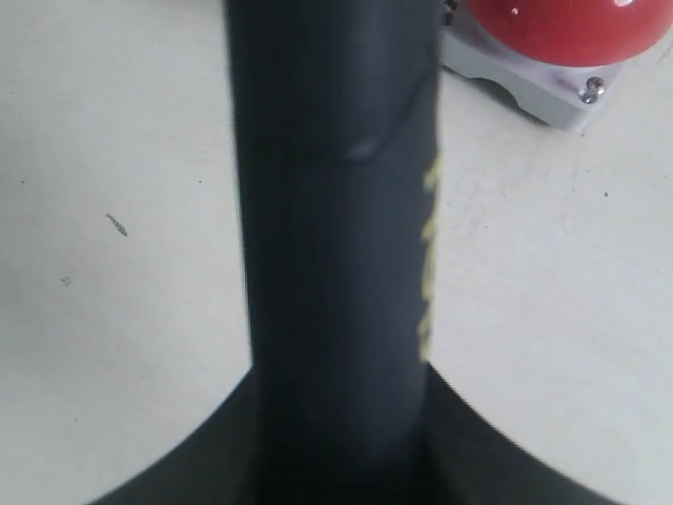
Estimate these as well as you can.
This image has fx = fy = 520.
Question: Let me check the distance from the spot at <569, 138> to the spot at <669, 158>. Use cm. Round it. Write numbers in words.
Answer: five centimetres

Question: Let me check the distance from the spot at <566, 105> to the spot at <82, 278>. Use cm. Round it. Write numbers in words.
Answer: twenty-two centimetres

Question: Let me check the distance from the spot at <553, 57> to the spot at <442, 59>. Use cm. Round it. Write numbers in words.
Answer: five centimetres

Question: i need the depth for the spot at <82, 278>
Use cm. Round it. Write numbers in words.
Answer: twenty-three centimetres

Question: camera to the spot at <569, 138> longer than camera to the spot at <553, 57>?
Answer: yep

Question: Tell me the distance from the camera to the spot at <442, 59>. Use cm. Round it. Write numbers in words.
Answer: twenty-four centimetres

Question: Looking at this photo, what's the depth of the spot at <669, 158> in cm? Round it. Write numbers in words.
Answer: twenty-four centimetres

